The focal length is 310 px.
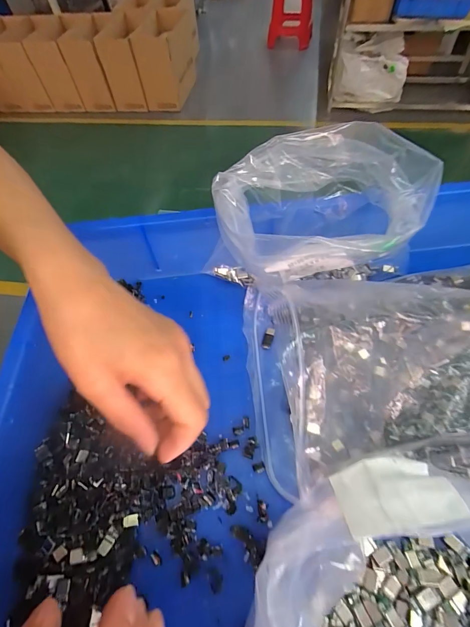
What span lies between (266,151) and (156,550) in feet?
1.014

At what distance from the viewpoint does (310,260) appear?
240mm

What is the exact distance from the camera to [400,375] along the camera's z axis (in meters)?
0.246

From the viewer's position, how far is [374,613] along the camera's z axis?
0.183 metres

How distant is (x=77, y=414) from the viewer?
0.243 metres

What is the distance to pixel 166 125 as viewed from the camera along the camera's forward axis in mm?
2240

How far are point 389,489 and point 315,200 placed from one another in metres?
0.233

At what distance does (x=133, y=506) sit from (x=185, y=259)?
227 millimetres

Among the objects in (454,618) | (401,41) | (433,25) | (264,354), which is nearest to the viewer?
(454,618)

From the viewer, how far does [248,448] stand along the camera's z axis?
0.240 m

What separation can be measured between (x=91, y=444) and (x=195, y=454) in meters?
0.077

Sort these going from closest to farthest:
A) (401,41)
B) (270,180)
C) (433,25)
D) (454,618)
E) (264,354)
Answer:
(454,618)
(270,180)
(264,354)
(433,25)
(401,41)

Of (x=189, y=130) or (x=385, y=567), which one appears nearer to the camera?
(x=385, y=567)

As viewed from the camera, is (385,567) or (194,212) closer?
(385,567)

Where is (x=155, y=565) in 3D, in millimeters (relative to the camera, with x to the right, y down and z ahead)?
(-53, 168, 204)

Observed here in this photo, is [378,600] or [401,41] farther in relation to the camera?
[401,41]

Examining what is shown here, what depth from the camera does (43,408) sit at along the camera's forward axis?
234mm

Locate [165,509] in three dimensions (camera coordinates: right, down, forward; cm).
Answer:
(-5.1, 14.2, 22.2)

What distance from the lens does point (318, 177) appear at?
283 millimetres

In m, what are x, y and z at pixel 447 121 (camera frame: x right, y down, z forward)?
(1.419, -1.282, 2.045)

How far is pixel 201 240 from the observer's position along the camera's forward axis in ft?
1.017

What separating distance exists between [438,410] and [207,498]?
7.29 inches

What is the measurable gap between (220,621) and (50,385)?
0.198 metres
